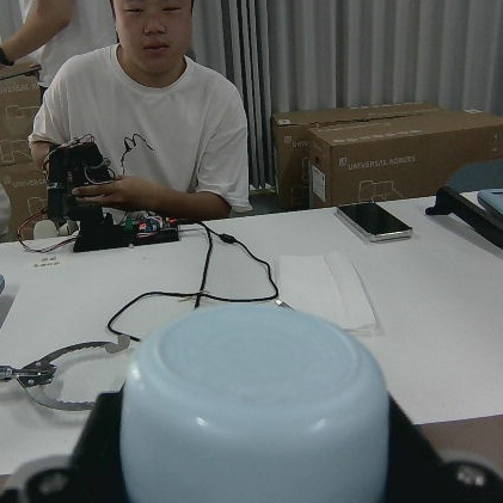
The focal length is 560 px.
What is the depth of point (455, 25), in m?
3.25
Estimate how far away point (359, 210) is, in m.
1.06
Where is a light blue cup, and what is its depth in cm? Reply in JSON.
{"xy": [255, 404], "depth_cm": 10.4}
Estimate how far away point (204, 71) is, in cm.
138.7
